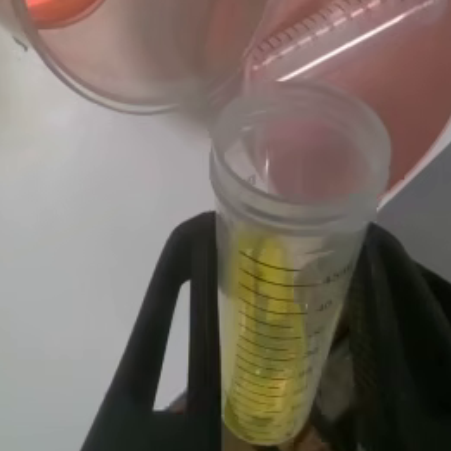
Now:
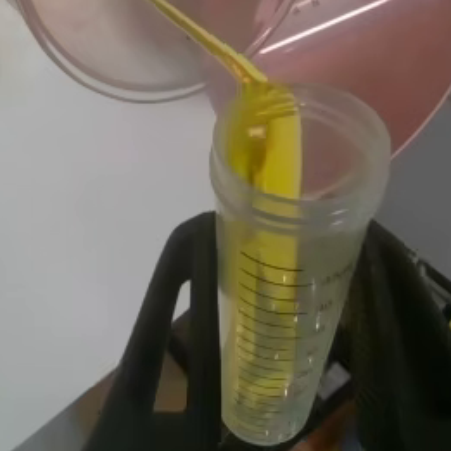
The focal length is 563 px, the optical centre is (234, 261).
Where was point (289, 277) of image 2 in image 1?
moved
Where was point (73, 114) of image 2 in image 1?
[98, 157]
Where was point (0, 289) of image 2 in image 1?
[41, 328]
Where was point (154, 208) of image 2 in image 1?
hidden
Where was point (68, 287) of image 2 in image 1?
[105, 327]
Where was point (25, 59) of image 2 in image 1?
[50, 108]
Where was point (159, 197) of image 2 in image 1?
hidden
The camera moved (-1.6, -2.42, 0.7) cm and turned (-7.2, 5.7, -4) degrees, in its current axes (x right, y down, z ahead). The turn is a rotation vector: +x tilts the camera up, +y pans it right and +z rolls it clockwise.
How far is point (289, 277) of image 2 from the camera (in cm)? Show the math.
In image 1: it moved, so can't triangulate
Depth ≈ 11.4 cm
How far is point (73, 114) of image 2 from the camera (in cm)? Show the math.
In image 1: (98, 157)
Lens distortion: small
Without the rotation = (98, 157) rotated by (7.2, -5.7, 4) degrees = (42, 65)
Parallax in y = 65 − 114 = -49 px
Pixels from centre = 65 − 261 = -196 px
Depth = (focal length × move down − pixels from centre × move ahead) / parallax = (563 × (-2.42) − (-196) × 0.7) / (-49) = (-1362.46 − (-137.2)) / (-49) = -1225.26 / (-49) = 25.0 cm
